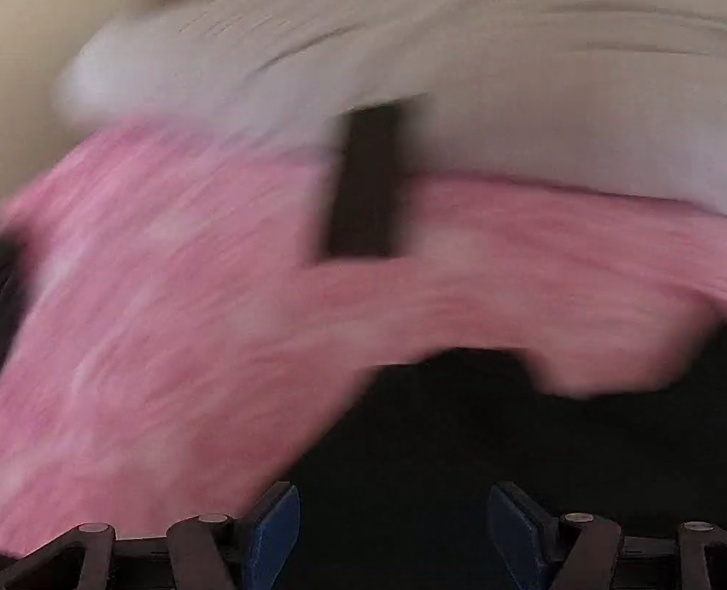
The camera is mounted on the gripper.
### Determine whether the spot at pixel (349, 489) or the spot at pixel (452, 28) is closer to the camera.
The spot at pixel (349, 489).

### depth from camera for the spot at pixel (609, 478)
About 0.187 m.

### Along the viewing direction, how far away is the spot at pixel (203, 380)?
About 0.263 m.

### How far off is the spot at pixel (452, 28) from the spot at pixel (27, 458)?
About 0.436 m.

